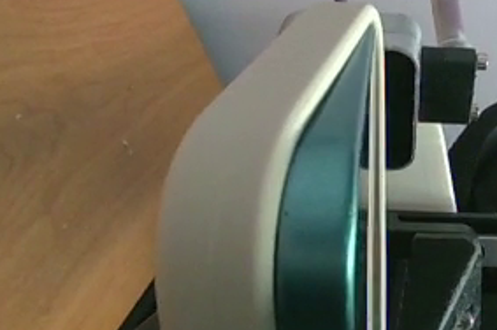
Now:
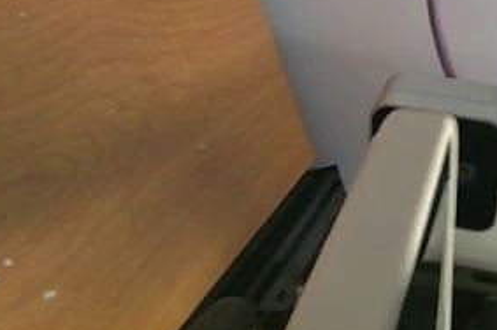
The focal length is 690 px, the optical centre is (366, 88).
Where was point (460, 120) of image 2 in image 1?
moved
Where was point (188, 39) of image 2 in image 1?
[98, 34]
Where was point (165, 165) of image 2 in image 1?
[86, 165]
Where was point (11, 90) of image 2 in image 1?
out of view
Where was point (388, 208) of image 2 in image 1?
moved
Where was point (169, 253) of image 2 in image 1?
[100, 253]
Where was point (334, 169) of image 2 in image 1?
hidden
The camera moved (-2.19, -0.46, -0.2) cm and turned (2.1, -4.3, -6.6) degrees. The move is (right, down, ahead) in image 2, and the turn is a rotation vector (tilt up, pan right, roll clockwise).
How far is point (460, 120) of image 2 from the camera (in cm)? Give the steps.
In image 1: it moved, so can't triangulate
Depth by eye ≈ 19.8 cm
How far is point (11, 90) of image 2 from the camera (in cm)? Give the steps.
In image 1: out of view, so can't triangulate
Depth by eye ≈ 37.5 cm
